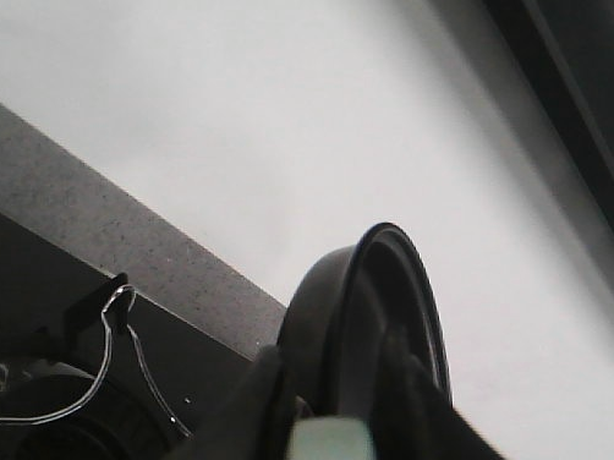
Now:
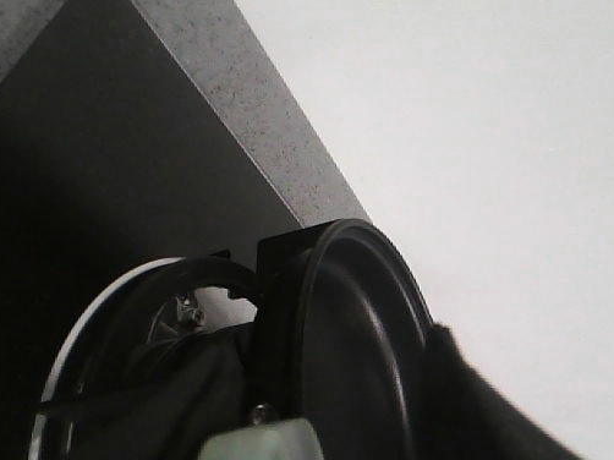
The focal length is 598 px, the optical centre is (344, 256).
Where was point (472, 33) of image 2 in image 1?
[233, 91]
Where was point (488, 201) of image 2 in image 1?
[319, 221]
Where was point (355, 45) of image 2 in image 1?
[142, 126]
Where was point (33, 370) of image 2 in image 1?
out of view
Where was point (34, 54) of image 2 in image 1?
out of view
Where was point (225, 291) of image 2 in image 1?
[39, 362]
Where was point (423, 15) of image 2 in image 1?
[186, 87]
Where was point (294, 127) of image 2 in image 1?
[114, 207]
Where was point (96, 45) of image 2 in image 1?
out of view
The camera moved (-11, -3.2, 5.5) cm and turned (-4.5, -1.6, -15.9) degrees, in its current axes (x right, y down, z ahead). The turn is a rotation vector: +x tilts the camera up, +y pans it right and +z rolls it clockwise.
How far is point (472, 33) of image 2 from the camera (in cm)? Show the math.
Same point in image 1: (233, 91)
Lens distortion: small
Without the rotation = (233, 91) rotated by (4.5, 1.6, 15.9) degrees = (304, 18)
Shift in x = 304 − 472 = -168 px
Pixels from centre = 304 − 344 = -40 px
Depth = (focal length × move right − pixels from centre × move ahead) / shift = (598 × (-11) − (-40) × 5.5) / (-168) = (-6578 − (-220)) / (-168) = -6358 / (-168) = 37.8 cm
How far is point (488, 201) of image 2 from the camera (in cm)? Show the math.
Same point in image 1: (319, 221)
Lens distortion: small
Without the rotation = (319, 221) rotated by (4.5, 1.6, 15.9) degrees = (353, 171)
Shift in x = 353 − 488 = -135 px
Pixels from centre = 353 − 344 = 9 px
Depth = (focal length × move right − pixels from centre × move ahead) / shift = (598 × (-11) − 9 × 5.5) / (-135) = (-6578 − 49.5) / (-135) = -6627.5 / (-135) = 49.1 cm
